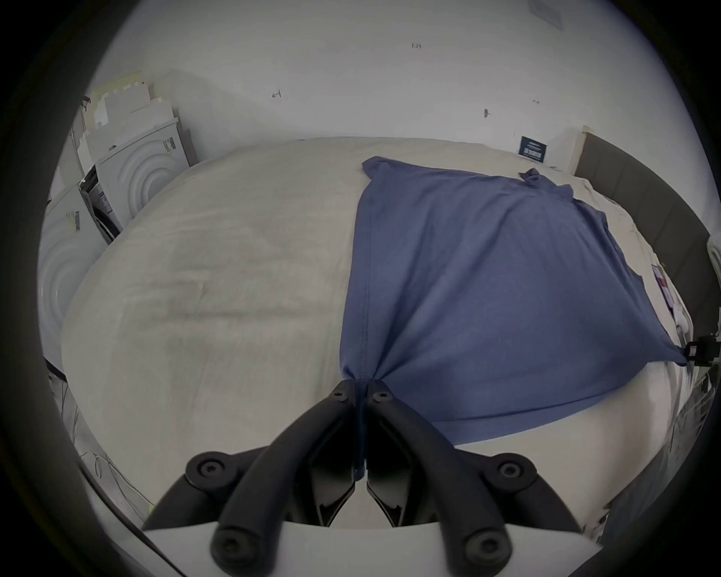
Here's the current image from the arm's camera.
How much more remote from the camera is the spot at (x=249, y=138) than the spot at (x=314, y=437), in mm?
~645 mm

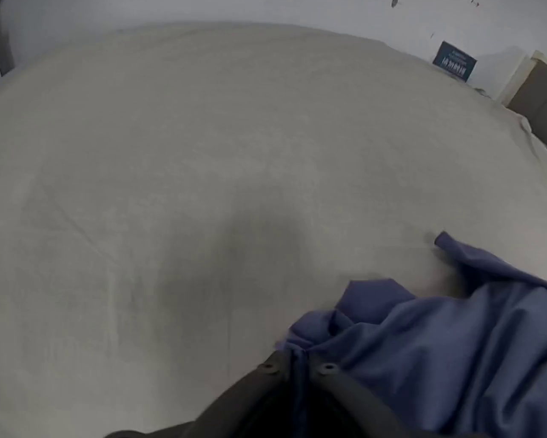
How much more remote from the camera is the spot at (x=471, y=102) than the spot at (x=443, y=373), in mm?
~344 mm

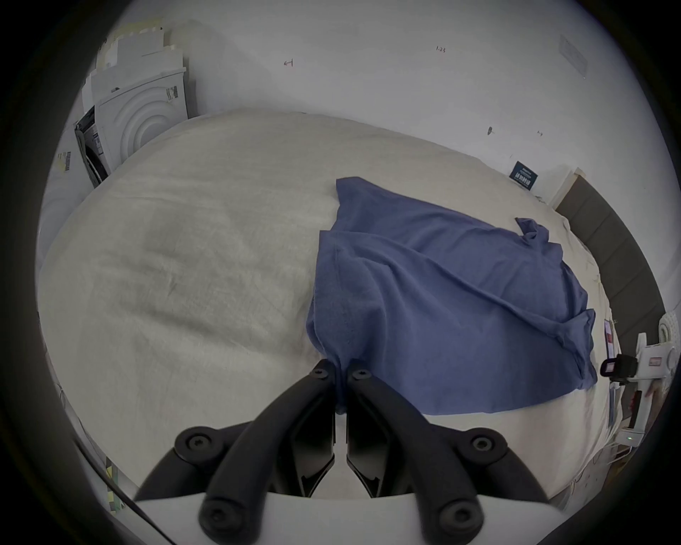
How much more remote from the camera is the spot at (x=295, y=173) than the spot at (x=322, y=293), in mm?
~161 mm

